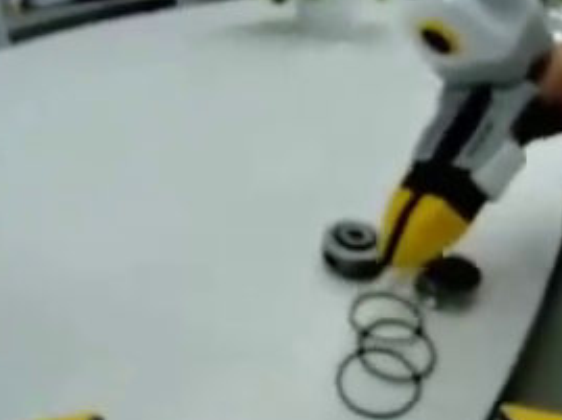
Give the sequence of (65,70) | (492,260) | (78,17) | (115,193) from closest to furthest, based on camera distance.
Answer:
(492,260) < (115,193) < (65,70) < (78,17)

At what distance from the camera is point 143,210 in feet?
1.123

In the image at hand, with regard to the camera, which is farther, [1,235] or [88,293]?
[1,235]

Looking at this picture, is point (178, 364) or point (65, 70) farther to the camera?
point (65, 70)

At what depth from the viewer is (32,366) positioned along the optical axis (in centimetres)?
21.1

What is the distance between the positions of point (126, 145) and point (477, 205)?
1.142 ft

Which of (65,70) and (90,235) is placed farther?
(65,70)

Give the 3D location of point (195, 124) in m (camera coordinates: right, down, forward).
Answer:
(-0.095, -0.095, 0.483)

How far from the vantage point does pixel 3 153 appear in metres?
0.431

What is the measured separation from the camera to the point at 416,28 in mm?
241

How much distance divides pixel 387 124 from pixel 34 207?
1.256ft

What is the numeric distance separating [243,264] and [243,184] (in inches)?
4.01

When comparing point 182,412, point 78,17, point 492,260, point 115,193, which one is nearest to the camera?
point 182,412

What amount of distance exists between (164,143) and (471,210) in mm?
319

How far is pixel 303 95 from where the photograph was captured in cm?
57.1

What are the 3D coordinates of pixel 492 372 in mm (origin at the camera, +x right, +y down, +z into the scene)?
(116, 90, 214)

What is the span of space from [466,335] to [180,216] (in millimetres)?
221

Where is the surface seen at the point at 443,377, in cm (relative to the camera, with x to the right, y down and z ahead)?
(8.7, 9.0, 21.5)

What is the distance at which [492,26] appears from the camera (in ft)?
0.673

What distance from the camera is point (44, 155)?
1.389 feet

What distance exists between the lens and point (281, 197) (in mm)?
359

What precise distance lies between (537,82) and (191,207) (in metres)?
0.264

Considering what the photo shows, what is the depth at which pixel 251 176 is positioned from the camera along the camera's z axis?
38.9 centimetres
